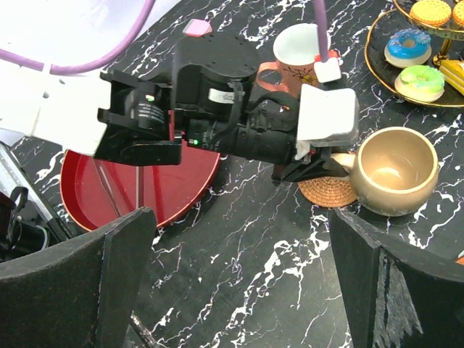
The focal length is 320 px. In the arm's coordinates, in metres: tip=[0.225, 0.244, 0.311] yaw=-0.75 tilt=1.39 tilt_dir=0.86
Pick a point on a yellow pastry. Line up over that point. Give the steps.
Yellow pastry: pixel (433, 16)
Spot straight below the gripper: (303, 299)
Offset right in the image: about 0.207 m
Offset up in the image: about 0.310 m
Image right, in the arm's axes = (cos(yaw), sin(yaw)) = (cos(-0.75), sin(-0.75)) = (0.732, -0.682)
Image up, in the arm's axes = (-sin(yaw), cos(yaw)) = (0.682, 0.732)
Move = offset right * image right + offset up * image up = 0.207 * (0.732, -0.682) + 0.310 * (0.682, 0.732) = (0.363, 0.086) m
New position = tip + move = (0.225, 0.244) + (0.363, 0.086) = (0.588, 0.330) m
Length of the move = sqrt(0.363^2 + 0.086^2) = 0.373 m
Lined up already (within 0.02 m)? 0.373 >= 0.02, so no
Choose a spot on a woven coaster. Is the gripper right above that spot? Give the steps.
Woven coaster: pixel (327, 191)
Spot straight below the gripper: (303, 299)
Offset right in the image: about 0.047 m
Offset up in the image: about 0.142 m
Image right, in the arm's axes = (cos(yaw), sin(yaw)) = (cos(-0.75), sin(-0.75)) = (0.732, -0.682)
Image up, in the arm's axes = (-sin(yaw), cos(yaw)) = (0.682, 0.732)
Move = offset right * image right + offset up * image up = 0.047 * (0.732, -0.682) + 0.142 * (0.682, 0.732) = (0.131, 0.072) m
New position = tip + move = (0.225, 0.244) + (0.131, 0.072) = (0.356, 0.316) m
Length of the move = sqrt(0.131^2 + 0.072^2) = 0.149 m
Lined up (within 0.02 m)? 0.149 >= 0.02, so no
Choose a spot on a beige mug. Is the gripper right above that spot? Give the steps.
Beige mug: pixel (393, 166)
Spot straight below the gripper: (303, 299)
Offset right in the image: about 0.135 m
Offset up in the image: about 0.152 m
Image right, in the arm's axes = (cos(yaw), sin(yaw)) = (cos(-0.75), sin(-0.75)) = (0.732, -0.682)
Image up, in the arm's axes = (-sin(yaw), cos(yaw)) = (0.682, 0.732)
Move = offset right * image right + offset up * image up = 0.135 * (0.732, -0.682) + 0.152 * (0.682, 0.732) = (0.202, 0.019) m
New position = tip + move = (0.225, 0.244) + (0.202, 0.019) = (0.427, 0.263) m
Length of the move = sqrt(0.202^2 + 0.019^2) = 0.203 m
Lined up (within 0.02 m)? 0.203 >= 0.02, so no
